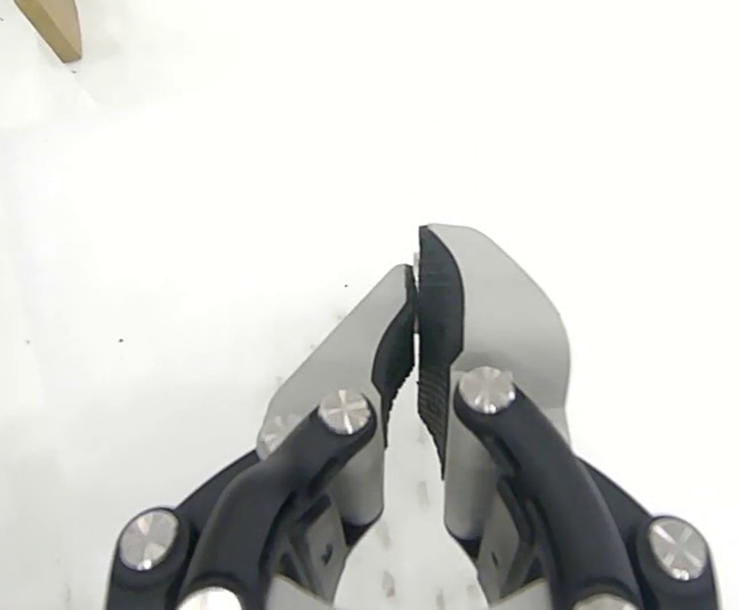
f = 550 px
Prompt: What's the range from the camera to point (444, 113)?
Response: around 0.203 metres

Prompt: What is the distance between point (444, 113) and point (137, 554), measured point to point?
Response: around 0.180 metres

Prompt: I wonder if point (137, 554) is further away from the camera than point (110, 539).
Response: nope

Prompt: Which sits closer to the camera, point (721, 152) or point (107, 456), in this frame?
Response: point (107, 456)

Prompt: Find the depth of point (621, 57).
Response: around 0.213 metres

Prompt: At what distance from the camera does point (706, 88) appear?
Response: around 0.213 metres

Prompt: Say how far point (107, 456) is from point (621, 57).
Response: around 0.244 metres

